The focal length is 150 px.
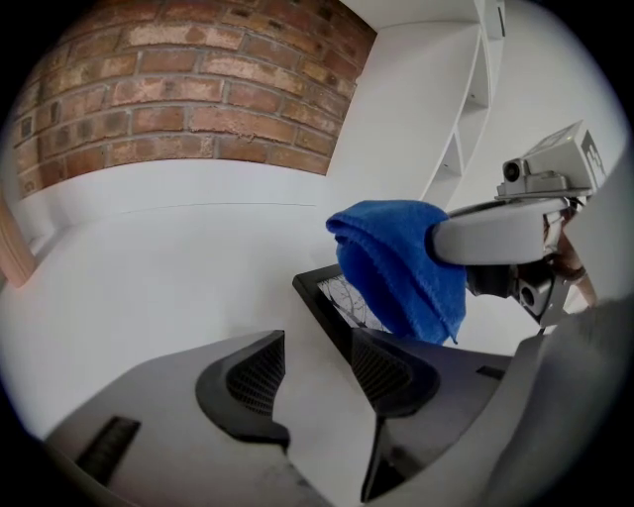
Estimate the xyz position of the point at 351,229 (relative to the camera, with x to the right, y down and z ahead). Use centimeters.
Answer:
(2.2, -1.6, 9.6)

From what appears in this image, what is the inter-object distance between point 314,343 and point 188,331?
0.10 meters

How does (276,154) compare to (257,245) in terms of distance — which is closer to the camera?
(257,245)

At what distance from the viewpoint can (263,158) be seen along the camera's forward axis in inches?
12.36

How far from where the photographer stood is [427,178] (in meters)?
0.18

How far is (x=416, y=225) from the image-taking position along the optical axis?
8.2 cm

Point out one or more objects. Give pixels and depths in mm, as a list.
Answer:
- blue cloth (396,262): 80 mm

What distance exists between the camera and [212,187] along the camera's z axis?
0.734ft

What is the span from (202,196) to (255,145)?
6.73 inches

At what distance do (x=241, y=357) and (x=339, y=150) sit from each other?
0.38 meters

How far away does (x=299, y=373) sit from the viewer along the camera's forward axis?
0.09 m

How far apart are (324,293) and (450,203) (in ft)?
1.65

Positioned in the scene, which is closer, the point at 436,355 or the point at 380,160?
the point at 436,355

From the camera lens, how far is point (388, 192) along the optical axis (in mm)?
233

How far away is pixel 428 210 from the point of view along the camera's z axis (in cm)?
8.4

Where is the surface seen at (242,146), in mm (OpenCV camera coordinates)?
(-168, -240, 269)

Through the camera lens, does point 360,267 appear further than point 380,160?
No

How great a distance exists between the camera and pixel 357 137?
25.7cm
